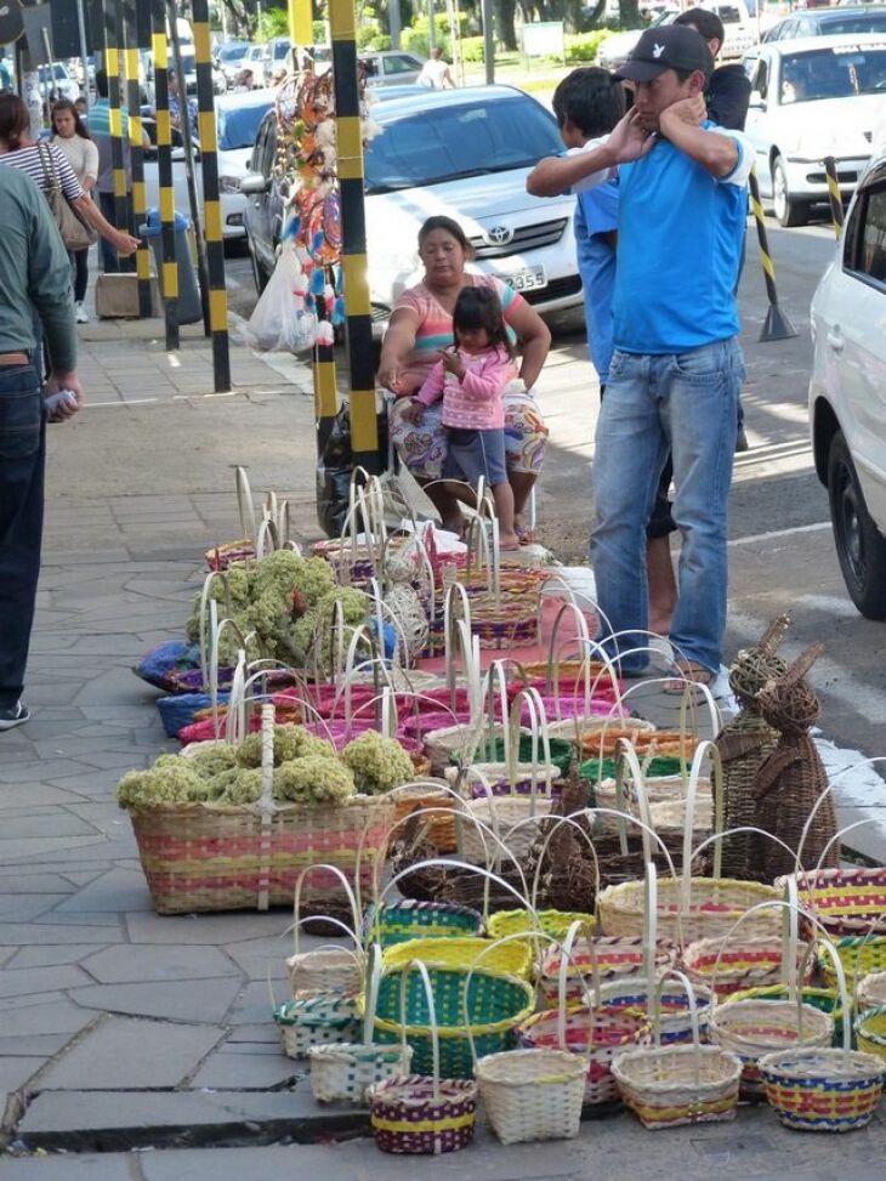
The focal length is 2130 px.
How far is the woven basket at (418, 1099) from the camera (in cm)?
391.2
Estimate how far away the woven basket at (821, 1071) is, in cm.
393.6
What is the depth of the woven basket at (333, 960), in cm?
447.3
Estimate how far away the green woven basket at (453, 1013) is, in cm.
436.3
